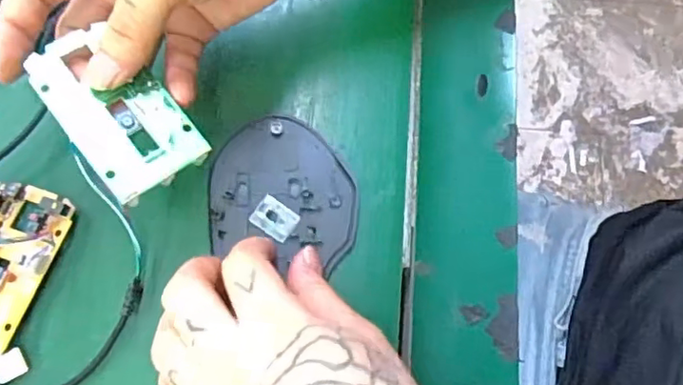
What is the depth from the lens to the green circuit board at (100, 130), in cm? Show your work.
Edges: (59, 37), (171, 179)
Physical size across the line of sight ≈ 7.8 cm
Apparent size = sqrt((171 - 59)^2 + (179 - 37)^2) = 181 px
Focal length ≈ 600 px
Distance from the camera = focal length * physical size / apparent size = 600 * 7.8 / 181 = 25.9 cm
